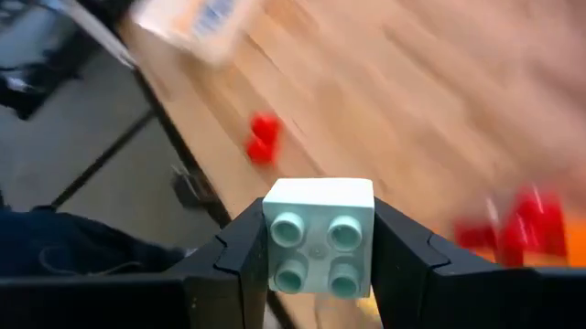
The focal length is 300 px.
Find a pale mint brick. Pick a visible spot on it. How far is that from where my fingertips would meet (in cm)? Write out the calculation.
Where the fingertips would meet: at (321, 214), depth: about 10.9 cm
Pale mint brick: at (319, 232), depth: about 8.7 cm
Ahead = object depth - fingertip depth = 8.7 - 10.9 = -2.2 cm
Right of the fingertips: about -0.3 cm
Down from the fingertips: about 0.2 cm
Total distance = sqrt(ahead^2 + right^2 + down^2) = sqrt((-2.2)^2 + (-0.3)^2 + 0.2^2) = 2.2 cm
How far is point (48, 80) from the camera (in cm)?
61.5
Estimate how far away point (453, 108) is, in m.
0.348
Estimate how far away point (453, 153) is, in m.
0.337
